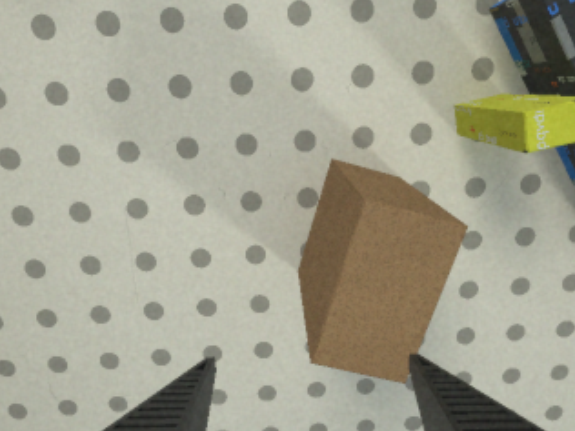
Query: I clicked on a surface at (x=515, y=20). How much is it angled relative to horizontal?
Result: 90 degrees.
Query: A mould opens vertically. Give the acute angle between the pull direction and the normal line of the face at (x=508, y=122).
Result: 90 degrees.
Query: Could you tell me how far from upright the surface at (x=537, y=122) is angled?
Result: 90 degrees.
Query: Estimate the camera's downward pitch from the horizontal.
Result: 74 degrees.
